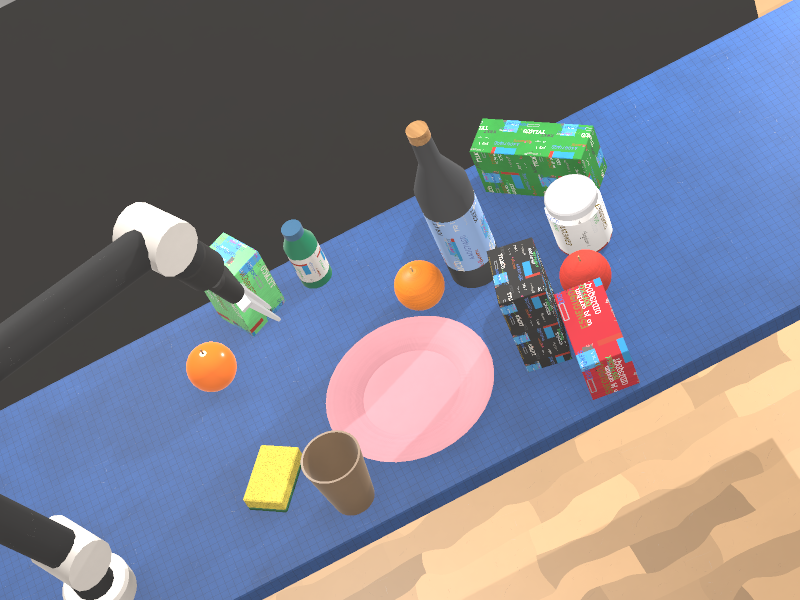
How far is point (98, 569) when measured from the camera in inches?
106.16

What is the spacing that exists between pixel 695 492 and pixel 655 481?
0.074m

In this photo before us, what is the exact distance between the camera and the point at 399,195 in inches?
134.49

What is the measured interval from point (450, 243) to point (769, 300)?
0.438 m

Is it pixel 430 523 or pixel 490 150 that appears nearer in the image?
pixel 490 150

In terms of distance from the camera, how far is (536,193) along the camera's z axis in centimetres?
297.8

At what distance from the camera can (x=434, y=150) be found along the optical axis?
2733 millimetres

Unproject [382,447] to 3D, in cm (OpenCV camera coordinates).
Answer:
(-2.4, 19.8, 278.4)

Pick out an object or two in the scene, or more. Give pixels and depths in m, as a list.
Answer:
- plate (411, 388): 2.838 m

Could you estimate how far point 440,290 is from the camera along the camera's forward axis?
288.7cm

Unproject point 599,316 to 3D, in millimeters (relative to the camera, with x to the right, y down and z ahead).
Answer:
(263, 22, 2727)

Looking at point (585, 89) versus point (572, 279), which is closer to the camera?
point (572, 279)

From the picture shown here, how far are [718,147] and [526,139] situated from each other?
27.4 cm

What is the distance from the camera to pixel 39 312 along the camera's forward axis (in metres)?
2.489

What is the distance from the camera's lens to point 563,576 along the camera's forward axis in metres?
3.435

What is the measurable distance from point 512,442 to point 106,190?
2.696 ft

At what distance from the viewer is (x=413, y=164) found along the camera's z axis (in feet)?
11.085

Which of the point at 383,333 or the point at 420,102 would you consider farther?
the point at 420,102
